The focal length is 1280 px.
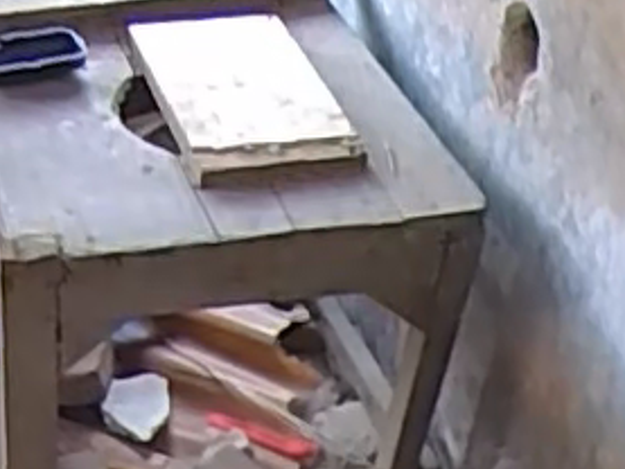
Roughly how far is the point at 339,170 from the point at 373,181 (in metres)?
0.032

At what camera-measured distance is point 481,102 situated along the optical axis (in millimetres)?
1196

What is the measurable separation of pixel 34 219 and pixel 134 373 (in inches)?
19.90

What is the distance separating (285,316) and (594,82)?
1.953ft

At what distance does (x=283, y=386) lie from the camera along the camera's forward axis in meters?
1.508

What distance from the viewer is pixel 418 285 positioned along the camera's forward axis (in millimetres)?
1101

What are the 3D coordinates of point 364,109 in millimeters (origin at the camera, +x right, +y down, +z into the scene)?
(50, -121, 1243)

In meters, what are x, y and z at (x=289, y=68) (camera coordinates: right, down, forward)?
(-0.021, -0.156, 1.204)

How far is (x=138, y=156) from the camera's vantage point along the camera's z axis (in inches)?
43.96

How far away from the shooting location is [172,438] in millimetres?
1452

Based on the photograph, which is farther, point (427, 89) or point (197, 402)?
point (197, 402)

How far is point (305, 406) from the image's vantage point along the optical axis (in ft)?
4.823

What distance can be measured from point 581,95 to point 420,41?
0.254 meters

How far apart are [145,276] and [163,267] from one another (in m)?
0.018

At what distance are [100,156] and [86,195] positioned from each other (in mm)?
71

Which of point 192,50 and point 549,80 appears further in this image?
point 192,50

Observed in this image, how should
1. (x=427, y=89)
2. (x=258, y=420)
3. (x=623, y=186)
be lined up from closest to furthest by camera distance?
1. (x=623, y=186)
2. (x=427, y=89)
3. (x=258, y=420)

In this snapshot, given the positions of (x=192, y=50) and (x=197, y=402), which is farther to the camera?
(x=197, y=402)

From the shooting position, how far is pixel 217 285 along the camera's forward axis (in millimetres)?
1060

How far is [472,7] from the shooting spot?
118.8cm

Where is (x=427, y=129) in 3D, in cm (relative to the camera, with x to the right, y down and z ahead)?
(10.8, -9.9, 120.9)

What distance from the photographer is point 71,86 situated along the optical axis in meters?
1.179

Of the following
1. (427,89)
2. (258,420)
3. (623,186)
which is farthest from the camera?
(258,420)
